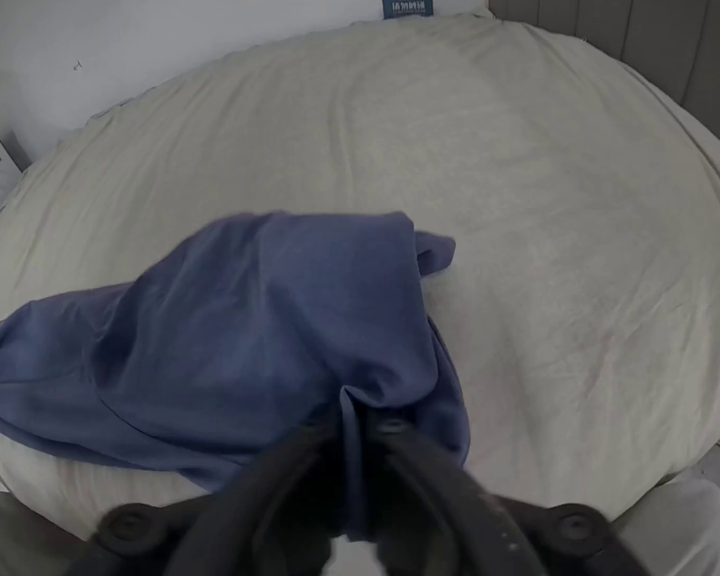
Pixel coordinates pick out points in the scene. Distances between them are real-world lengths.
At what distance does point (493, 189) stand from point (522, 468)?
190 millimetres

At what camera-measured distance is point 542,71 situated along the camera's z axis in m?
0.308

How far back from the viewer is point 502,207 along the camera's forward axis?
0.648 ft

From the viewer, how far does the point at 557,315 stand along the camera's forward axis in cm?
15.0

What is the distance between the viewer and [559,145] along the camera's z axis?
0.225 meters

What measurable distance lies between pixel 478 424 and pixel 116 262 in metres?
0.325

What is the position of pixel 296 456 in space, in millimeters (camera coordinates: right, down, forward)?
(-17, 46, 71)

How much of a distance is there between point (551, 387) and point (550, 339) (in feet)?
0.090

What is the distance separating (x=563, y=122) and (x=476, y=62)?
7.48 inches

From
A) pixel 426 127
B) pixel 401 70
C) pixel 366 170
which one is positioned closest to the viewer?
pixel 366 170

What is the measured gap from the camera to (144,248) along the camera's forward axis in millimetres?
231

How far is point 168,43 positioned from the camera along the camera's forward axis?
670mm

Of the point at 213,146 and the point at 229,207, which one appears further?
the point at 213,146

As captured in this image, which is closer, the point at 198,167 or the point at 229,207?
the point at 229,207

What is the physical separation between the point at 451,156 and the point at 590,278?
150 millimetres

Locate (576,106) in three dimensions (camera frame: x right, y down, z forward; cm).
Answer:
(26.3, -21.6, 25.3)

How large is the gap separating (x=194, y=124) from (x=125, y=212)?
17.6 cm

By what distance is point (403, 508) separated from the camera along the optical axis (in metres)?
0.063

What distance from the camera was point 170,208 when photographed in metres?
0.253

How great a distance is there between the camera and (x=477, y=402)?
137 millimetres

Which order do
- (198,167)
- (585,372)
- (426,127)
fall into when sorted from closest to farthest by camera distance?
(585,372) → (426,127) → (198,167)

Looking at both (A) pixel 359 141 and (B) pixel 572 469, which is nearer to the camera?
(B) pixel 572 469

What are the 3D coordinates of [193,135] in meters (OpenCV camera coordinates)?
(-0.227, -0.205, 0.330)
